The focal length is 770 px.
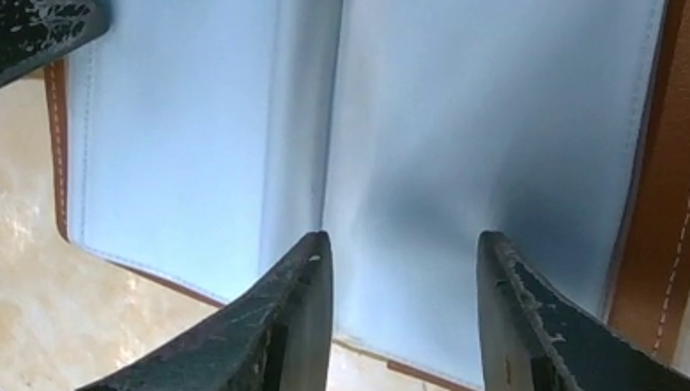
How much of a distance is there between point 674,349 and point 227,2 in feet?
0.37

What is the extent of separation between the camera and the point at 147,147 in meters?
0.19

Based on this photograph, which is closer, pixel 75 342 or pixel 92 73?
pixel 92 73

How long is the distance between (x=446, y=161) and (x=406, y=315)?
0.04m

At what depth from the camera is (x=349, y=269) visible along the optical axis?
0.17m

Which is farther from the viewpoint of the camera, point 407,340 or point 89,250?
point 89,250

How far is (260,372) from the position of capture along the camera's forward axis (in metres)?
0.09

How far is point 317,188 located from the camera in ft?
0.56

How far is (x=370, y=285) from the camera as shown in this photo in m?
0.17

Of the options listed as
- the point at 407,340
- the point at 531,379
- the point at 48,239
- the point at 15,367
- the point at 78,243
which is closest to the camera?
the point at 531,379

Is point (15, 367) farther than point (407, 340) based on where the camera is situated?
Yes

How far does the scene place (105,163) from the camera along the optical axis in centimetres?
19.4

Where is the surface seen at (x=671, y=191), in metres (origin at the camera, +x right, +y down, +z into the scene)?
(0.057, -0.001, 0.129)

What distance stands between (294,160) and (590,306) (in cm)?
6.9

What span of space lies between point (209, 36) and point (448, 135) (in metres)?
0.06

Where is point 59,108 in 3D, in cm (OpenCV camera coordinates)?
(-7.0, -2.2, 19.5)

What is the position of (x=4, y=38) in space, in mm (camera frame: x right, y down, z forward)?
(-69, -33, 163)

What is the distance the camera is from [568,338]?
9.2cm

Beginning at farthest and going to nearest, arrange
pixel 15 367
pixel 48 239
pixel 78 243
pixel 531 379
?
pixel 15 367, pixel 48 239, pixel 78 243, pixel 531 379

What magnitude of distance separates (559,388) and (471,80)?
0.249 ft

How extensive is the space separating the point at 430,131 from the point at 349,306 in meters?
0.05

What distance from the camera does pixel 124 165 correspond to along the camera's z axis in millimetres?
191

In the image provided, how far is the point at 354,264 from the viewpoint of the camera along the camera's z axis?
170 millimetres
